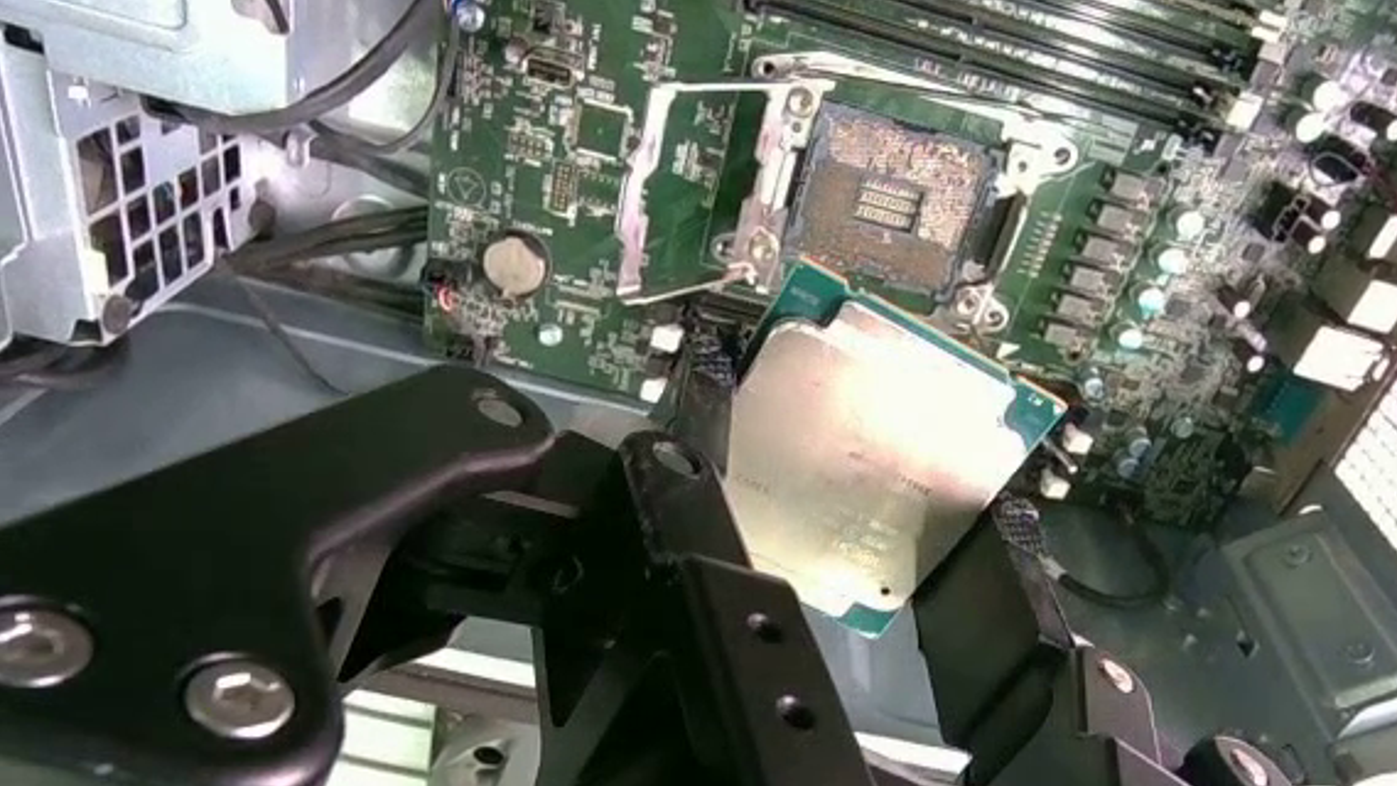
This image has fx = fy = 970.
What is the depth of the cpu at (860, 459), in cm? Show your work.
Real size ≈ 4.2 cm
Opposite edges: (735, 388), (974, 524)
Apparent size = √((974 - 735)² + (524 - 388)²) = 275 px
Distance from the camera = focal length × real size / apparent size = 970 × 4.2 / 275 = 14.8 cm
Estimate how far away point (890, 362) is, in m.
0.14
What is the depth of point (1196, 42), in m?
0.28
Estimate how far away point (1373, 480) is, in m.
0.30
